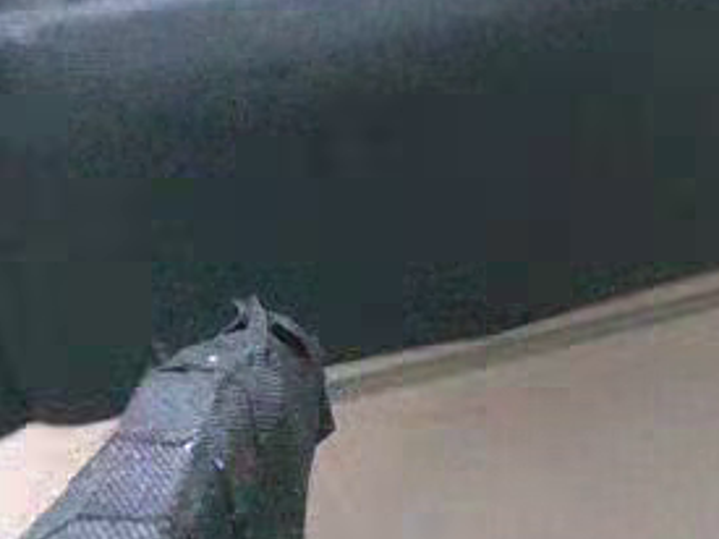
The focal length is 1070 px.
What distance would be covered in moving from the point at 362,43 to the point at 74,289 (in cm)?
9.1

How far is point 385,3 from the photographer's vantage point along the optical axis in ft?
0.792

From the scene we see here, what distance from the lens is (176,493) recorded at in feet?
0.239

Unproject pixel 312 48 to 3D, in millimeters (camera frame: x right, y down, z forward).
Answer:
(-10, -50, 241)

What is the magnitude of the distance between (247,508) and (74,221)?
0.604ft

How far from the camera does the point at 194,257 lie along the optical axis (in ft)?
0.866

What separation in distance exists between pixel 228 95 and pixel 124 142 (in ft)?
0.084

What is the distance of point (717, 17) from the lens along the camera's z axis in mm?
248

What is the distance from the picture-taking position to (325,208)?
0.261m

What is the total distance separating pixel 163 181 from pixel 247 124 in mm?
24

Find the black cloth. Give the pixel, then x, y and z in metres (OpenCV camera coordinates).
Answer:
(437, 119), at (0.019, -0.036, 0.253)

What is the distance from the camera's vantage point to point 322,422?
116mm

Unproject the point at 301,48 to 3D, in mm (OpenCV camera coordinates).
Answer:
(-12, -50, 241)

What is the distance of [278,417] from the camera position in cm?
9.1

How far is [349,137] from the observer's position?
0.828 feet
